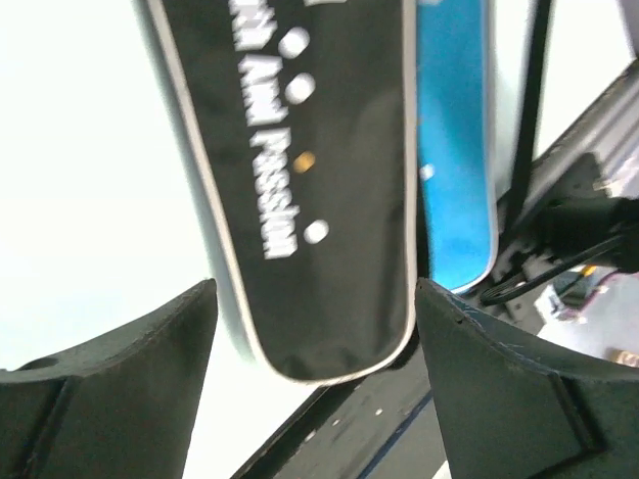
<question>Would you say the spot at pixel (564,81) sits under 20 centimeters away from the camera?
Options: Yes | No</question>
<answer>No</answer>
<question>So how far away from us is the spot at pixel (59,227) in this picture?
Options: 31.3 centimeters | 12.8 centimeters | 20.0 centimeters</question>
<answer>20.0 centimeters</answer>
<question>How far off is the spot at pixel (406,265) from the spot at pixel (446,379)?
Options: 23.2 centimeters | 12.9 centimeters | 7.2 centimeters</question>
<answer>12.9 centimeters</answer>
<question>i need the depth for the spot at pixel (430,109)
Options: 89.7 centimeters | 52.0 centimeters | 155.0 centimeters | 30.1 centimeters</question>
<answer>30.1 centimeters</answer>
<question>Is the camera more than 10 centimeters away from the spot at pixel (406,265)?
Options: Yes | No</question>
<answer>Yes</answer>
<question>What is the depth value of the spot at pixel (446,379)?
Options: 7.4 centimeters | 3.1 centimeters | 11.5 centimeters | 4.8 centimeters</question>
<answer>11.5 centimeters</answer>
